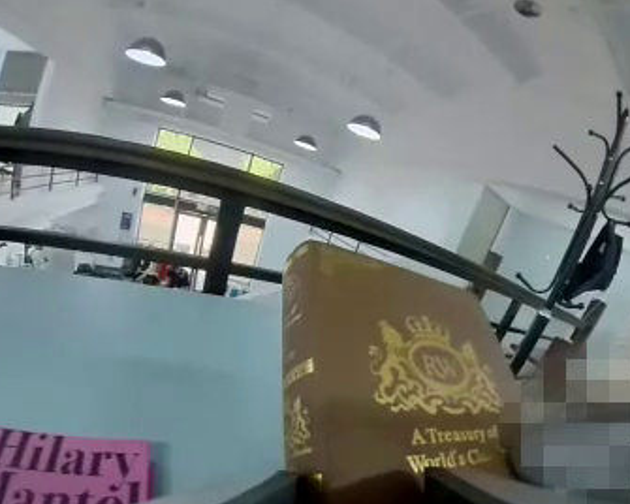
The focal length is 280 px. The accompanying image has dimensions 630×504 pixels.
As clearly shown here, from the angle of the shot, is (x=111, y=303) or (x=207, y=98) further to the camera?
(x=207, y=98)

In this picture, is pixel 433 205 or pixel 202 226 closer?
pixel 433 205

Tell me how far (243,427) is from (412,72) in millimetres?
5216

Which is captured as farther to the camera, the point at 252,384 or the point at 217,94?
the point at 217,94

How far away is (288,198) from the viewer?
0.734 metres

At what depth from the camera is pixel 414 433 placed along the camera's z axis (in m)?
0.090

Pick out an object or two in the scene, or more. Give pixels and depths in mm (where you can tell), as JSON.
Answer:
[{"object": "pink book", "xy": [38, 491]}, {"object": "brown book", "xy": [393, 403], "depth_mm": 98}]

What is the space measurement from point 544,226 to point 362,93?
4079mm

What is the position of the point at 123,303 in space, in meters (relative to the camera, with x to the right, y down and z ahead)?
(-0.354, 0.077, 0.477)

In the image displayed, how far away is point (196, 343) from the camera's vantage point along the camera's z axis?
437 millimetres

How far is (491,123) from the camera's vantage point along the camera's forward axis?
11.625 feet

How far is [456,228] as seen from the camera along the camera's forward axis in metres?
4.031

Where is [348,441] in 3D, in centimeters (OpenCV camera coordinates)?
(1.1, 6.8, 8.7)

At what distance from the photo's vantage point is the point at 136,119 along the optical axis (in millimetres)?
5973

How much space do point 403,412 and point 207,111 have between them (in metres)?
7.254

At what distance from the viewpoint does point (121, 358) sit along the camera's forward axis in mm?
340

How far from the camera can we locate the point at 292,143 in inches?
275.16

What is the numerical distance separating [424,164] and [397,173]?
73.7 centimetres
